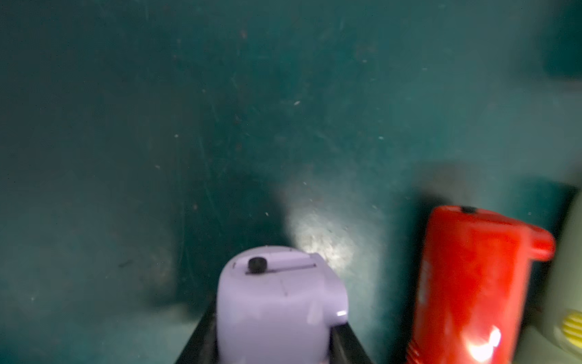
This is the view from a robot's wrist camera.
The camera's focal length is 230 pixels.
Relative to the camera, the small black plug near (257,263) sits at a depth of 0.075 metres.
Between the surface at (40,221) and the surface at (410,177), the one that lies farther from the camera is the surface at (410,177).
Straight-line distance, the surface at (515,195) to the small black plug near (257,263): 0.153 metres.
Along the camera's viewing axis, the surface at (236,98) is 0.088 metres out.
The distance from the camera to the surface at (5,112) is 0.069 metres.
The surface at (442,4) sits 0.104 metres from the camera.
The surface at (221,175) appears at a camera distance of 0.092 metres.
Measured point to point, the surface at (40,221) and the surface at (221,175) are 0.067 metres apart.
